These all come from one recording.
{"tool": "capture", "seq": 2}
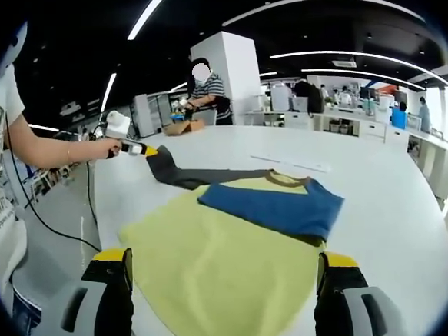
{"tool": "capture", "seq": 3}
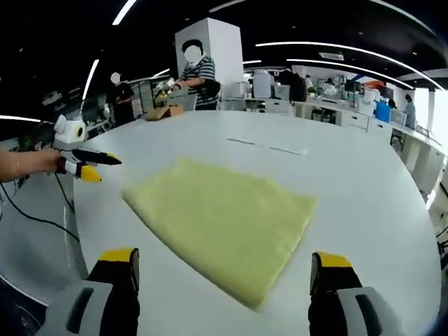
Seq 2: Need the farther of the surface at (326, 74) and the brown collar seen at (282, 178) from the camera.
surface at (326, 74)
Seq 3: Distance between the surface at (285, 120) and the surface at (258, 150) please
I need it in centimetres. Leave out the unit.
50.0
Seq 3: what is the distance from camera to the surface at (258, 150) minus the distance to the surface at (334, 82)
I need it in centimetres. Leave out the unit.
-354.1
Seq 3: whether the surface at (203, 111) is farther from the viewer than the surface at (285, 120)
yes
